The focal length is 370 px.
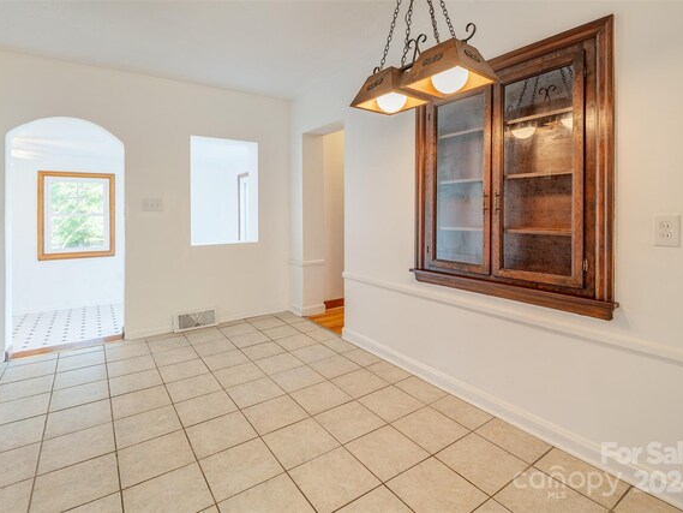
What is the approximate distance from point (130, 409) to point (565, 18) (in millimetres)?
3403

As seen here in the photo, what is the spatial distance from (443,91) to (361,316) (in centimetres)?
224

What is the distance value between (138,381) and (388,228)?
90.5 inches

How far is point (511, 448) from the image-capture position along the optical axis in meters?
1.98

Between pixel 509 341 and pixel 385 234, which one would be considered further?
pixel 385 234

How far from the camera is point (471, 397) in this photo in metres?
2.45

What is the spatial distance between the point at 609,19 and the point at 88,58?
390 centimetres

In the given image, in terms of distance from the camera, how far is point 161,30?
112 inches

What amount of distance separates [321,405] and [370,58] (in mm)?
2822

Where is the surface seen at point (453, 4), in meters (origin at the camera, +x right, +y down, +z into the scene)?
(0.73, -1.65, 2.41)

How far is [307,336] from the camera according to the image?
377cm

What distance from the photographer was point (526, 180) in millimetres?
2113

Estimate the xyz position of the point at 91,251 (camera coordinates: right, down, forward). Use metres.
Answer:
(-3.81, -0.07, 5.59)

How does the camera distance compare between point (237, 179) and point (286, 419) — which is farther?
point (237, 179)

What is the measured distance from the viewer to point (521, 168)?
2.13 metres

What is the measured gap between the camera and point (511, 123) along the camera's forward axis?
2156mm

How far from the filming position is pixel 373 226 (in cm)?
325

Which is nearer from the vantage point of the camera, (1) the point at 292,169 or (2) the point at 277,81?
(2) the point at 277,81

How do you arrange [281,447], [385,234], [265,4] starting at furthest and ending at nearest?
[385,234] → [265,4] → [281,447]

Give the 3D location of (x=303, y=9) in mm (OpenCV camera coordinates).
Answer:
(-270, -1731, 2572)

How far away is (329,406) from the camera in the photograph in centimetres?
242

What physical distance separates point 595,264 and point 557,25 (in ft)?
4.11

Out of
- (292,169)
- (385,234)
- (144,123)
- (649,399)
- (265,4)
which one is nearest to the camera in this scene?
(649,399)
